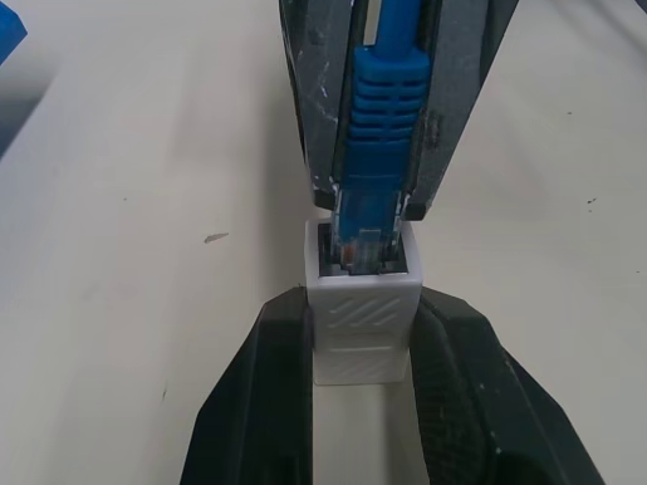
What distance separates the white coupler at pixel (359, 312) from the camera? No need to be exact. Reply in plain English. Its depth is about 9 centimetres.
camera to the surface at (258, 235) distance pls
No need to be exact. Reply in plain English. I'd say 14 centimetres.
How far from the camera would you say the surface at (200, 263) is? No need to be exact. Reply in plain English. It's about 14 centimetres away.
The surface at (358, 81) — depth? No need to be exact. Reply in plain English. Approximately 7 centimetres.
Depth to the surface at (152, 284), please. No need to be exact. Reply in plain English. It's roughly 13 centimetres from the lens.
